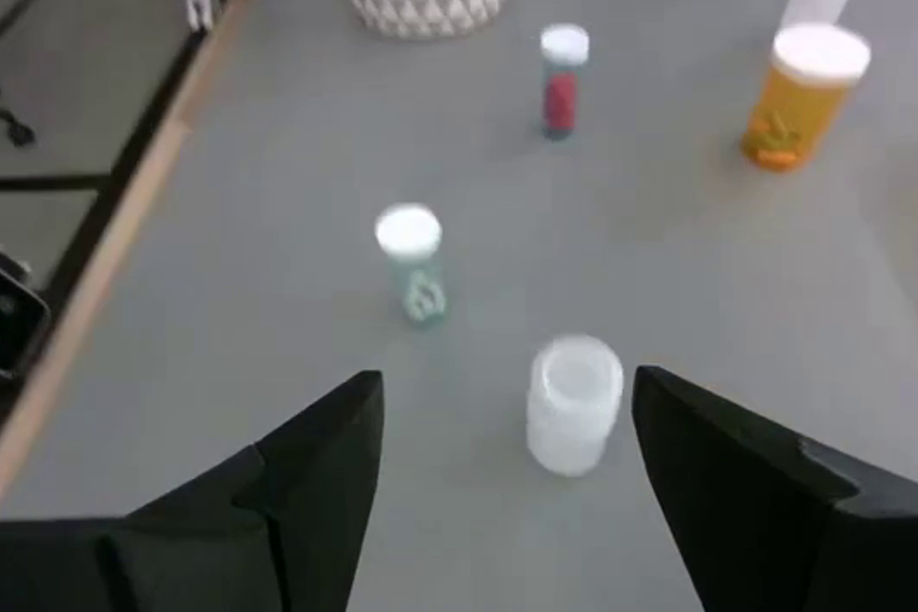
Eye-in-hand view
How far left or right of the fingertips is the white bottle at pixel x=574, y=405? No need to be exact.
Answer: 1 inch to the right
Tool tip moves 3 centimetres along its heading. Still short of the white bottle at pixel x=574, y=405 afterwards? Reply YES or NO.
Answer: YES
